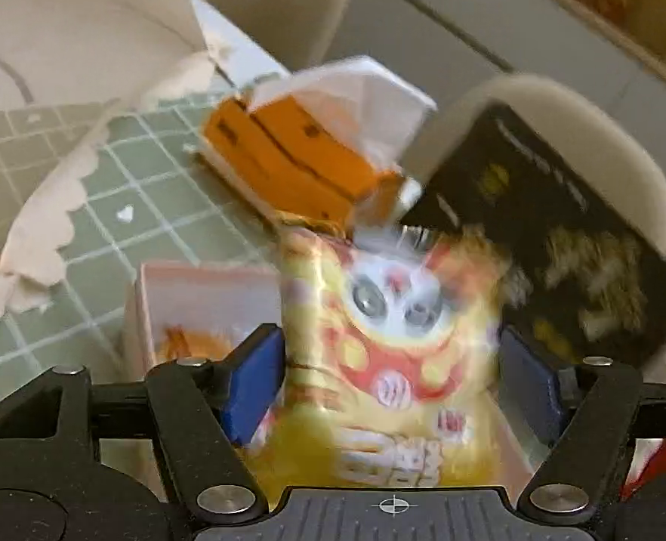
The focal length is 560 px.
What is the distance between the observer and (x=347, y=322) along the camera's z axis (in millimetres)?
140

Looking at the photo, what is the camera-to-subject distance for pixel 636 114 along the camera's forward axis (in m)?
1.011

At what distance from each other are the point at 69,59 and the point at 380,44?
96.7cm

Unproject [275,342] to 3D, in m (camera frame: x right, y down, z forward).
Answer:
(-0.014, 0.017, 0.134)

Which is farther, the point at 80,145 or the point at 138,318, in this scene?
the point at 80,145

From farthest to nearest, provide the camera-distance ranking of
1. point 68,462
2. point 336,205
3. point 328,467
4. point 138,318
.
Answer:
point 336,205
point 138,318
point 328,467
point 68,462

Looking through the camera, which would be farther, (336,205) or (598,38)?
(598,38)

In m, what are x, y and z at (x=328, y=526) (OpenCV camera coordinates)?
(-0.001, 0.030, 0.062)

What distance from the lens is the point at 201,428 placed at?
0.274 ft

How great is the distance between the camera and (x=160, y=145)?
47.0 cm

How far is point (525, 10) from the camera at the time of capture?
3.550ft

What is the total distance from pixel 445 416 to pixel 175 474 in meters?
0.080

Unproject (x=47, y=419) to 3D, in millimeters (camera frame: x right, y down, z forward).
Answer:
(-50, 27, 88)

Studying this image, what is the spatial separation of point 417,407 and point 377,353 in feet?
0.055

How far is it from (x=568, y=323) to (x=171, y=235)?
30.5 centimetres

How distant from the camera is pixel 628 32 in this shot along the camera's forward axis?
1.119 m

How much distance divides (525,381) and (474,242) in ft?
1.094

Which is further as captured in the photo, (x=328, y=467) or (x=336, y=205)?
(x=336, y=205)

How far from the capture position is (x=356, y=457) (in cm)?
12.7

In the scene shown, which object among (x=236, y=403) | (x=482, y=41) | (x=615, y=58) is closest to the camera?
(x=236, y=403)

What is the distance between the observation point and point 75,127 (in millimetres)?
436

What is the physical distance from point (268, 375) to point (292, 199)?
31.0 centimetres

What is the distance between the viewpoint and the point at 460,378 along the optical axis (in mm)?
138
